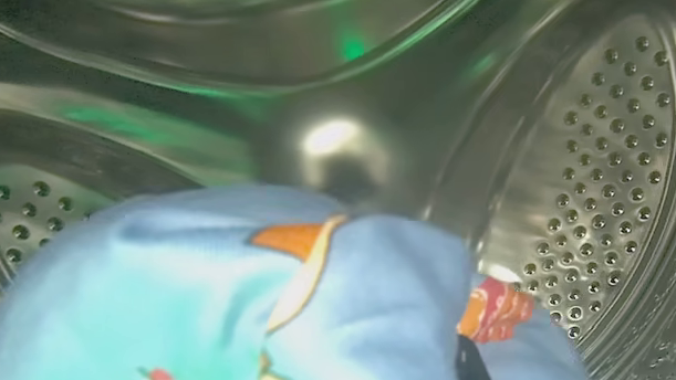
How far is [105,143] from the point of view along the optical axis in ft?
1.145

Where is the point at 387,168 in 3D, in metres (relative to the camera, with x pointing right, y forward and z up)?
(0.031, 0.338, 0.013)

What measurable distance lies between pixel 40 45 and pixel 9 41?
0.050 feet

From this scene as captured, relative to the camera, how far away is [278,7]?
0.323 metres

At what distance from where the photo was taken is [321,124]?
0.339m

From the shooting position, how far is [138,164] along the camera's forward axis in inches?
13.78

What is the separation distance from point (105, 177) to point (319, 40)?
0.149 meters

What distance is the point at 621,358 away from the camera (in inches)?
12.73

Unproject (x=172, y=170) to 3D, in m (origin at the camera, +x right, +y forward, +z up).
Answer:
(-0.095, 0.349, 0.009)

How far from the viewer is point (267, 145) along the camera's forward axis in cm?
34.5

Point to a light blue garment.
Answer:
(177,341)

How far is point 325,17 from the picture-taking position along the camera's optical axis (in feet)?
1.047

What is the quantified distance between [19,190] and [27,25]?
92 mm

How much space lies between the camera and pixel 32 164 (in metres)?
0.353

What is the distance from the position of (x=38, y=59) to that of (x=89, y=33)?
31 mm
